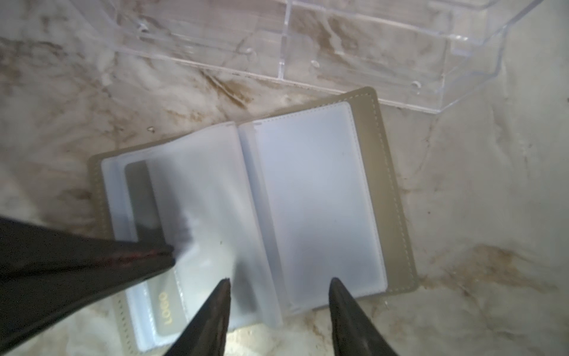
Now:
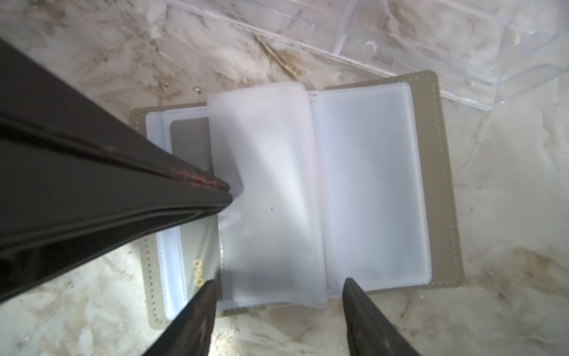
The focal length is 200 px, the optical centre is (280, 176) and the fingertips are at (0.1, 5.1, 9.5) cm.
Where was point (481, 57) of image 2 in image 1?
[426, 62]
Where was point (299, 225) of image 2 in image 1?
[249, 255]
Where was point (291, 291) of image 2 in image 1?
[254, 312]
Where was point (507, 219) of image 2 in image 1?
[465, 218]
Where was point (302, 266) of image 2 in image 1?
[258, 289]
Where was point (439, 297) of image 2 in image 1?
[403, 301]
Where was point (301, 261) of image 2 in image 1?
[256, 285]
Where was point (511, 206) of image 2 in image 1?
[468, 205]
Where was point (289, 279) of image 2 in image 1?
[251, 301]
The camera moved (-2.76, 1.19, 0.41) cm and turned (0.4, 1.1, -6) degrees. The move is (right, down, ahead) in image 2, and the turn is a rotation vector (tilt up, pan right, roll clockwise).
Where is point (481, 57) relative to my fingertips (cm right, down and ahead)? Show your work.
Match in image 1: (426, 62)
Lens distortion: small
Without the rotation = (426, 62) rotated by (-0.4, -1.1, 6) degrees = (430, 81)
Shift in x = 430 − 481 = -51 px
Pixels from centre = 430 − 280 = 150 px
Depth = (focal length × move right − pixels from centre × move ahead) / shift = (200 × (-2.76) − 150 × 0.41) / (-51) = (-552 − 61.5) / (-51) = -613.5 / (-51) = 12.0 cm
Right of the camera ≈ 12.1 cm
Down from the camera ≈ -6.7 cm
From the fingertips = (right, down, depth) − fingertips = (12.1, -6.7, 12.0) − (0.1, 5.1, 9.5) = (12.0, -11.8, 2.5) cm
Would closing now pinch that exact spot? no
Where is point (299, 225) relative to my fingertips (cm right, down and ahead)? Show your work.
Match in image 1: (249, 255)
Lens distortion: small
Without the rotation = (249, 255) rotated by (-0.4, -1.1, 6) degrees = (237, 253)
Shift in x = 237 − 299 = -62 px
Pixels from centre = 237 − 280 = -43 px
Depth = (focal length × move right − pixels from centre × move ahead) / shift = (200 × (-2.76) − (-43) × 0.41) / (-62) = (-552 − (-17.63)) / (-62) = -534.37 / (-62) = 8.6 cm
Right of the camera = (x − centre x) × depth / focal length = (299 − 280) × 8.6 / 200 = 0.8 cm
Down from the camera = (y − centre y) × depth / focal length = (225 − 176) × 8.6 / 200 = 2.1 cm
From the fingertips = (right, down, depth) − fingertips = (0.8, 2.1, 8.6) − (0.1, 5.1, 9.5) = (0.7, -3.0, -0.9) cm
Would closing now pinch that exact spot? no
